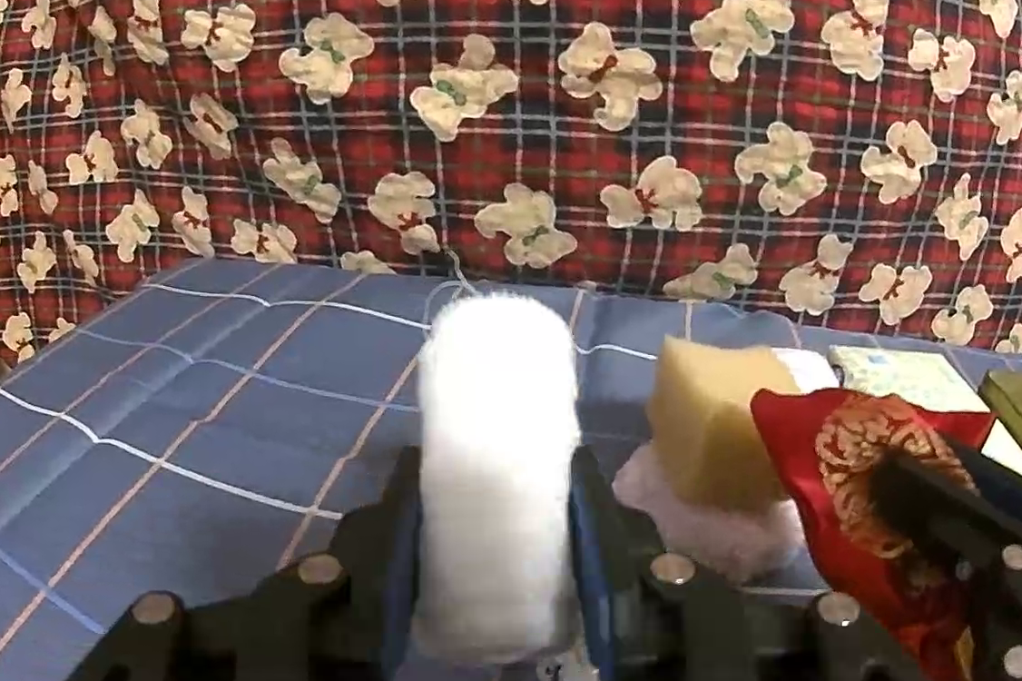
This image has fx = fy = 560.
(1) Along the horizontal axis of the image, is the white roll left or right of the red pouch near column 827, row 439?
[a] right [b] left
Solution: b
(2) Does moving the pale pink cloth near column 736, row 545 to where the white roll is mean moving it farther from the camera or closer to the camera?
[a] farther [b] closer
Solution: b
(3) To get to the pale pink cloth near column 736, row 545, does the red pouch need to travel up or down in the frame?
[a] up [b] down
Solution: b
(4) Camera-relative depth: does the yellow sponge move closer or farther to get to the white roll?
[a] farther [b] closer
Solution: b
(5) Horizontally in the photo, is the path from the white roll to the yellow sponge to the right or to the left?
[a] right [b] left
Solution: a
